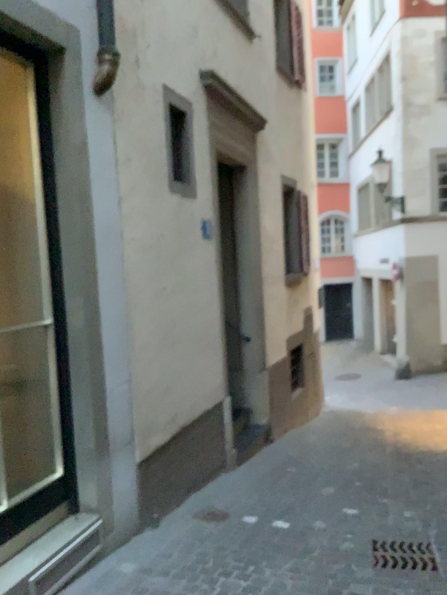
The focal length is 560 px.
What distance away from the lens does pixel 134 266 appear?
353cm

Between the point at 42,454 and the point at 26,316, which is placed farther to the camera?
the point at 26,316

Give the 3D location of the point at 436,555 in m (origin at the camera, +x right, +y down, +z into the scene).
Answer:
(1.27, 1.54, 3.30)

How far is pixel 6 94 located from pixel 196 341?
7.34 feet

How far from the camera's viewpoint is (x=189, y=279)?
4.36 metres

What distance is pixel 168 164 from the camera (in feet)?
13.3

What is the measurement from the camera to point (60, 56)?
2.99 meters

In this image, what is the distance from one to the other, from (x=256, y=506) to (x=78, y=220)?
241cm

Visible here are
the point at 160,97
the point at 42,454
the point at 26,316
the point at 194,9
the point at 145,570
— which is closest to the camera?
the point at 145,570

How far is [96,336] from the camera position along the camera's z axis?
3162mm

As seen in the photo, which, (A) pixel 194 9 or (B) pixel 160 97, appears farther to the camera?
(A) pixel 194 9

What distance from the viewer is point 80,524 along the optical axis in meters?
3.04

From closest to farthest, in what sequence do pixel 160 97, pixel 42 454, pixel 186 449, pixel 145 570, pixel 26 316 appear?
pixel 145 570 → pixel 42 454 → pixel 26 316 → pixel 160 97 → pixel 186 449

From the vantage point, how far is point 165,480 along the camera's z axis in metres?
3.90

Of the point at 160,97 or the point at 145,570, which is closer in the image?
the point at 145,570

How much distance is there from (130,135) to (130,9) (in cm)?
76

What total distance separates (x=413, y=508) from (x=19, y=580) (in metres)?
2.80

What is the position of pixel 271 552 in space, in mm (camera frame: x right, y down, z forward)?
(283, 1505, 3279)

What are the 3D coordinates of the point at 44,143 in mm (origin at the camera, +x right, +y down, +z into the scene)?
(-958, -827, 2989)

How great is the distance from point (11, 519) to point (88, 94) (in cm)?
227

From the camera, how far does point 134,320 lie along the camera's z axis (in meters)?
3.52

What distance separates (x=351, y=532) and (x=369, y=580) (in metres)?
0.67

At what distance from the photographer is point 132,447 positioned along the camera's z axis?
3.42 metres
